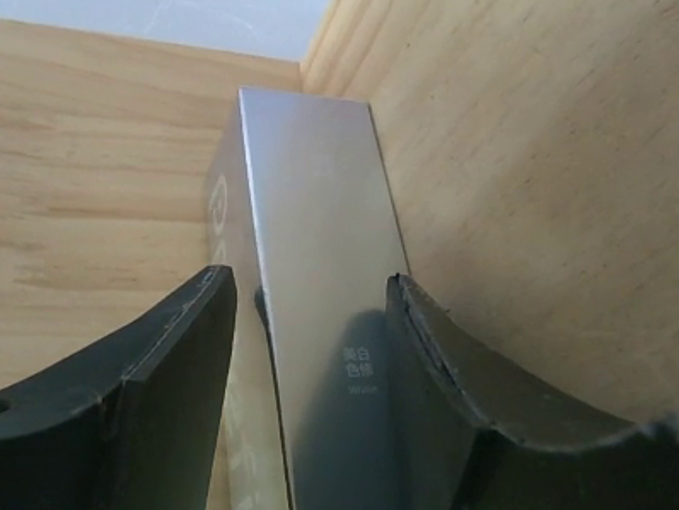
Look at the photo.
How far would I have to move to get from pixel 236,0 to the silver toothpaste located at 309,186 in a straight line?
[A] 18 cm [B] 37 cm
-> A
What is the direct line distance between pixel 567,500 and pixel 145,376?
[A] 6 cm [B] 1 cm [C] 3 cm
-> A
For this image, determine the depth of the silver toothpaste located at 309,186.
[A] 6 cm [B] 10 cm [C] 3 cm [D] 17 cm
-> D
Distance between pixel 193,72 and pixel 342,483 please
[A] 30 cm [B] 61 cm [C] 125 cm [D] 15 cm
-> D
